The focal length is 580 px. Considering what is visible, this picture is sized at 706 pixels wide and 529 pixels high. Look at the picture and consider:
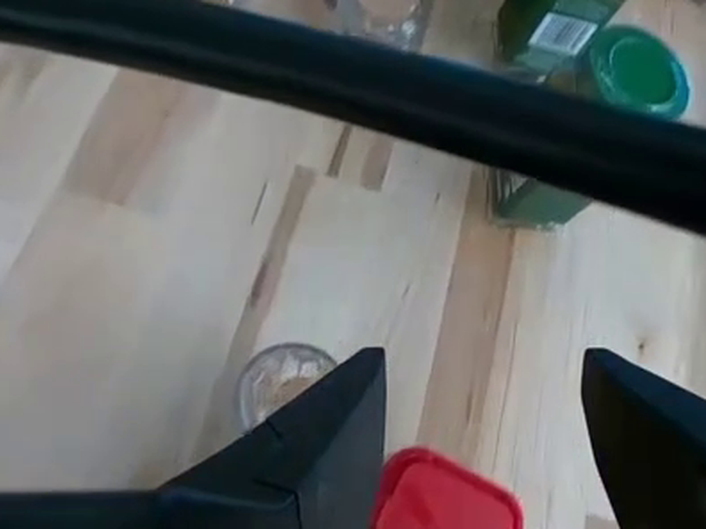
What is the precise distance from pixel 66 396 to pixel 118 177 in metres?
0.096

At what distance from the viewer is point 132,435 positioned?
0.776ft

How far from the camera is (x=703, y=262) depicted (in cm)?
31.2

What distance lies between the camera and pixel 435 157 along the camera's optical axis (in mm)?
303

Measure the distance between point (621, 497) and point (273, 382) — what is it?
128mm

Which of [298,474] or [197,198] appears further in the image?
[197,198]

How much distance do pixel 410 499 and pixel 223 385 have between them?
0.359 ft

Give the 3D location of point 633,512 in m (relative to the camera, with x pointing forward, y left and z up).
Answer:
(0.078, -0.041, -0.036)

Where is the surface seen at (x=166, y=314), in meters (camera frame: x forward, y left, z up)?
(0.254, 0.077, -0.021)

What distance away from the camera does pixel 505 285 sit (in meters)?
0.286

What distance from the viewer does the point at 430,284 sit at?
279 millimetres

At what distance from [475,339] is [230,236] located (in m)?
0.123

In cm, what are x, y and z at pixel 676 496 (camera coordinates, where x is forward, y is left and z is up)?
(6.7, -4.1, -2.9)

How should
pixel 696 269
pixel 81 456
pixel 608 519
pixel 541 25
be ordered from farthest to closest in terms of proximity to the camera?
pixel 696 269 > pixel 541 25 > pixel 608 519 > pixel 81 456

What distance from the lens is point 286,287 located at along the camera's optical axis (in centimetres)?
26.6

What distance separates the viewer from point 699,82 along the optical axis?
0.361m

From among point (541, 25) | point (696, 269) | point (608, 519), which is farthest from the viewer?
point (696, 269)

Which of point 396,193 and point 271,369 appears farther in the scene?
point 396,193

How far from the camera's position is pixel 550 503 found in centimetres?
25.3

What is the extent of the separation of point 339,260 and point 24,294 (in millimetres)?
127

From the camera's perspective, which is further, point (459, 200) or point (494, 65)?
point (494, 65)

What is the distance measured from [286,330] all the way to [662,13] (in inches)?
13.37

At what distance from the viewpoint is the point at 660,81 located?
0.672 feet
